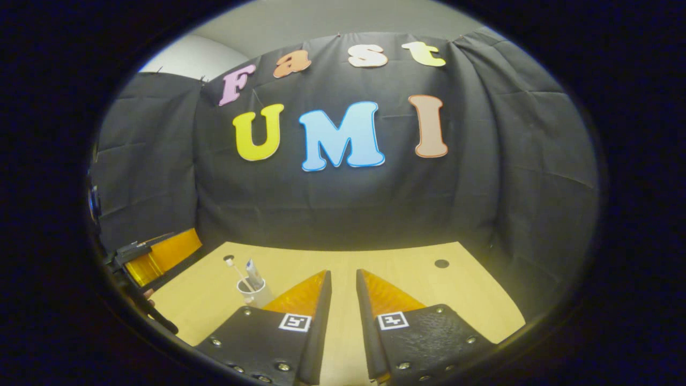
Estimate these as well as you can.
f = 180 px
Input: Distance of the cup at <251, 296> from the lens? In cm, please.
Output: 29.2
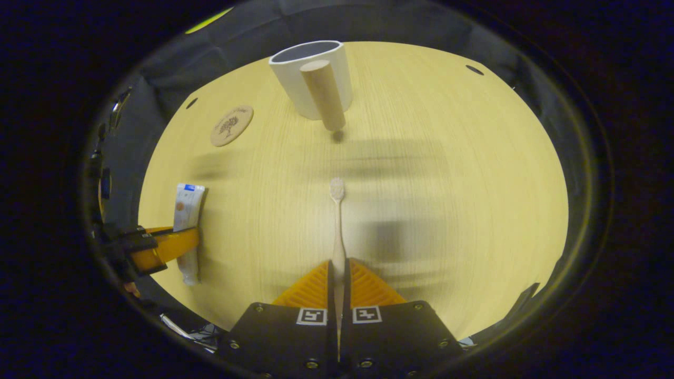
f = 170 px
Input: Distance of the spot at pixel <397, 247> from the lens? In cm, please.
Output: 14.2
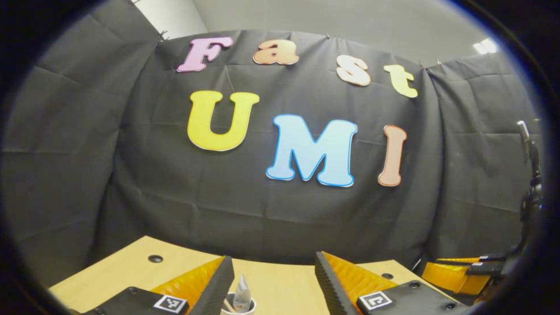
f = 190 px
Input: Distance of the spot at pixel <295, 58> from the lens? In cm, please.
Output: 90.8
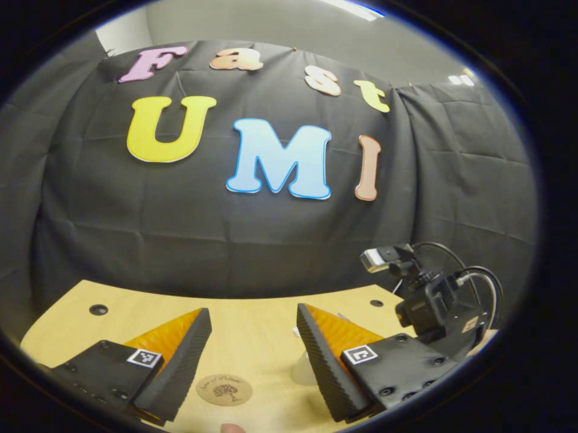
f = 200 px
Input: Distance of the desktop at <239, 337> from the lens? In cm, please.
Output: 39.3
